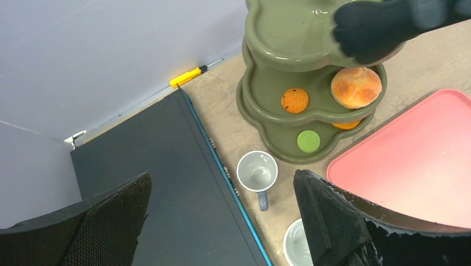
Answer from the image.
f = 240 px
(1) Suppose a radar at the camera lens pinged once. Would the echo off the green round at 308,137 arrive after the echo off the bun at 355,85?
Solution: Yes.
(2) If this image were displayed normally, would the bun show up on the right or left half?
Solution: Right.
(3) After flipping this image so top swaps with bottom, is the bun on the left or right?
Solution: Right.
